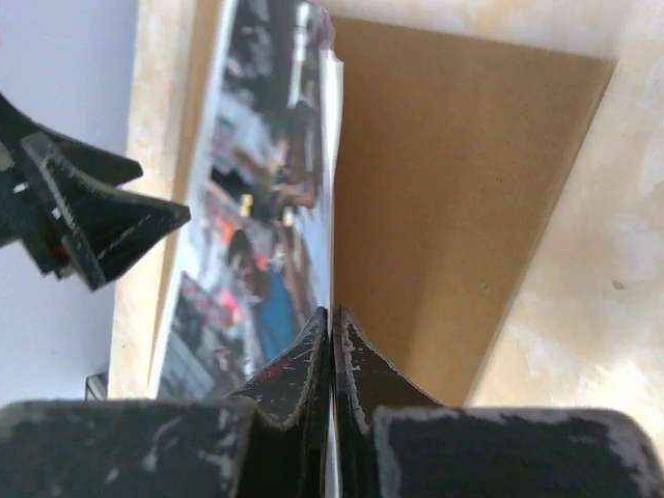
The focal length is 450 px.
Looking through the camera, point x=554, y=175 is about 0.18 meters away.
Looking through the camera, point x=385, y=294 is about 0.24 meters away.
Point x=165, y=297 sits 0.42 meters from the camera.
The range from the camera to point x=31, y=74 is 0.43 meters.
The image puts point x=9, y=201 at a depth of 0.24 meters.
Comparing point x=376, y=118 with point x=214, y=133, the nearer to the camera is point x=376, y=118.
